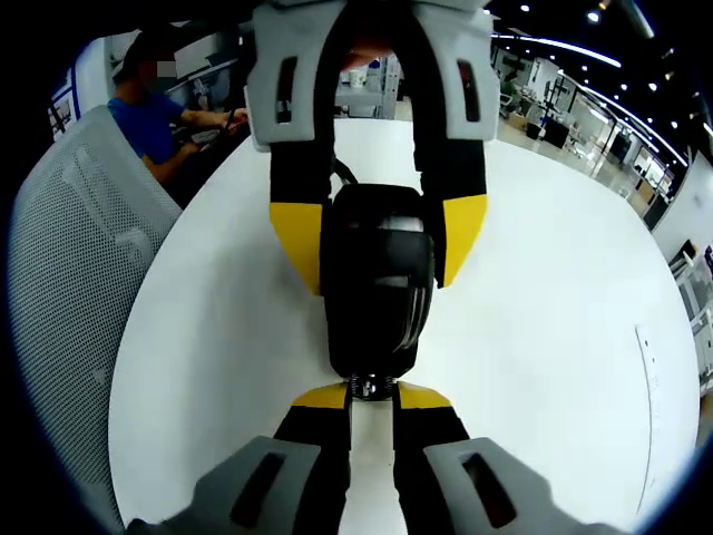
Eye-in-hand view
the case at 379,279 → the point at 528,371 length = 13.9 centimeters
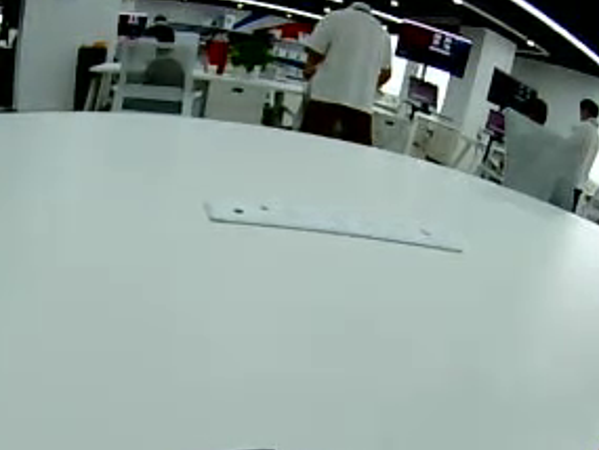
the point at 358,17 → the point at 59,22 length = 369.0 centimeters
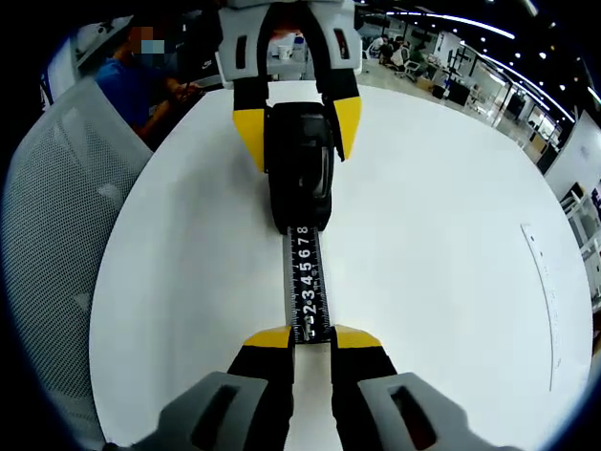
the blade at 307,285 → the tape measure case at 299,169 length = 7.6 centimeters
